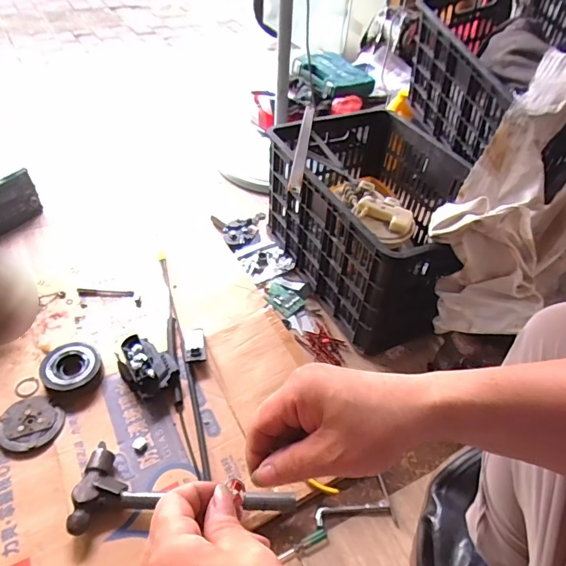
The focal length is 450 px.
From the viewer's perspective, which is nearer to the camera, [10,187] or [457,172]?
[457,172]

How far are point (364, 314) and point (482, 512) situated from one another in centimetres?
42.0

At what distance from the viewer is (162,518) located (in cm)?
24.7

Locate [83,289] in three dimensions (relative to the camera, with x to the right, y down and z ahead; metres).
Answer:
(-0.450, 0.015, 1.005)

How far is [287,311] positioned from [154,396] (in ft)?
1.137

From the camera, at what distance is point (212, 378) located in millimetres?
852

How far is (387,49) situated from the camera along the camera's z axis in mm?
1683

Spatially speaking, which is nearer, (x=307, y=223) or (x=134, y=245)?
(x=307, y=223)

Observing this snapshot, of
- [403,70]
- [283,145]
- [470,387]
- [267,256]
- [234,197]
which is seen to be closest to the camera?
[470,387]

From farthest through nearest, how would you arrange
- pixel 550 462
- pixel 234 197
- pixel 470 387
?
pixel 234 197
pixel 550 462
pixel 470 387

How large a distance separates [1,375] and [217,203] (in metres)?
0.681

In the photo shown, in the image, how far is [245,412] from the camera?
79.8 cm

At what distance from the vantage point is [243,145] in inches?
59.13

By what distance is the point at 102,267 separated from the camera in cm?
106.8

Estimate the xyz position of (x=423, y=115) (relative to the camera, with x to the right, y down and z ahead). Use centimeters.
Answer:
(40.7, -48.4, 129.1)

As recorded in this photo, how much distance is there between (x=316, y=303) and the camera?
40.15 inches

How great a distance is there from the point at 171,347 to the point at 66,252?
451 millimetres

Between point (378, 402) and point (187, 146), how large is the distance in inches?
65.48

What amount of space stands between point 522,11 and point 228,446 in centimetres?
120.0

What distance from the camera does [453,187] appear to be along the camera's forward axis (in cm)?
101.5

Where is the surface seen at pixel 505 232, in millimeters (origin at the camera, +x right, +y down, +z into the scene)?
(377, -85, 753)

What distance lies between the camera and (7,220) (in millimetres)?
1148

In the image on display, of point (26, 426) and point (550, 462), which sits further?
point (26, 426)
